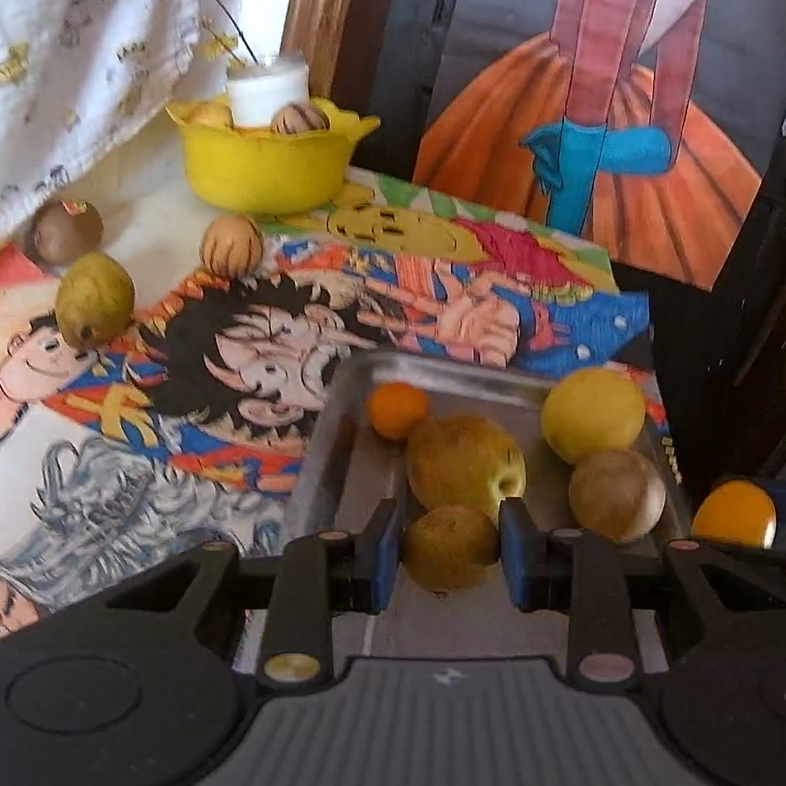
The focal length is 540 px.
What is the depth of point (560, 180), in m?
0.834
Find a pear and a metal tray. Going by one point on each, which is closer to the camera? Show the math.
Pear: pixel (459, 459), depth ≈ 22.6 cm
Metal tray: pixel (350, 469), depth ≈ 26.7 cm
Depths: 22.6 < 26.7
Answer: pear
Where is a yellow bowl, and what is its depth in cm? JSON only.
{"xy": [254, 172], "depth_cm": 43.6}
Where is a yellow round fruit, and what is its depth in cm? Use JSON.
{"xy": [595, 410], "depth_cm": 28.1}
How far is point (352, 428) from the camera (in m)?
0.286
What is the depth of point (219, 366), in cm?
30.5
